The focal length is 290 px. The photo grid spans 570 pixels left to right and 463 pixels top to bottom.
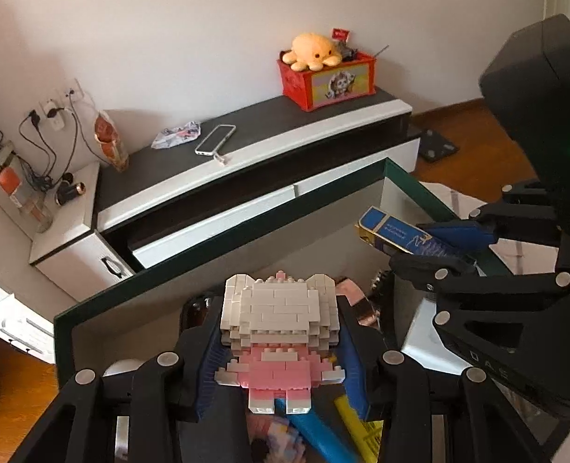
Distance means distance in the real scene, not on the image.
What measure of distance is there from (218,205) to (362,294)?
2.580 ft

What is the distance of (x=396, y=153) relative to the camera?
1055 millimetres

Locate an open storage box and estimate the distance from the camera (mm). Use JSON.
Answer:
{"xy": [209, 256], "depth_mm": 182}

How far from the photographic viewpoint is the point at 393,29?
1041mm

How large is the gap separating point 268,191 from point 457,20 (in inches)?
60.05

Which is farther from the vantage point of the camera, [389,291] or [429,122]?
[429,122]

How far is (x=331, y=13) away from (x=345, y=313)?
1.228 m

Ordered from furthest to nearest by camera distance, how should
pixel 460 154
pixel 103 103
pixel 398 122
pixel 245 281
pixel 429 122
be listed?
pixel 429 122
pixel 460 154
pixel 398 122
pixel 103 103
pixel 245 281

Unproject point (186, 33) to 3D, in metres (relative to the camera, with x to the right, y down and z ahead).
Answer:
(-0.330, -0.676, 0.766)

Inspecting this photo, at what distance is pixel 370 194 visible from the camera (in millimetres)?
222

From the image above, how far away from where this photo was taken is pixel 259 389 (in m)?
0.080

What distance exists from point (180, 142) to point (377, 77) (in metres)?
0.982

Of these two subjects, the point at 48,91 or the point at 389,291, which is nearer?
the point at 389,291

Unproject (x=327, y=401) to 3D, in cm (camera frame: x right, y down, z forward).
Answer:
(2.6, 10.1, 14.8)

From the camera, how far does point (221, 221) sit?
90.9cm

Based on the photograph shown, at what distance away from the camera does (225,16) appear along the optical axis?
78.0 cm

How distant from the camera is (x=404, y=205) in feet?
0.701

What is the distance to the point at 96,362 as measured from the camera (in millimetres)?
162
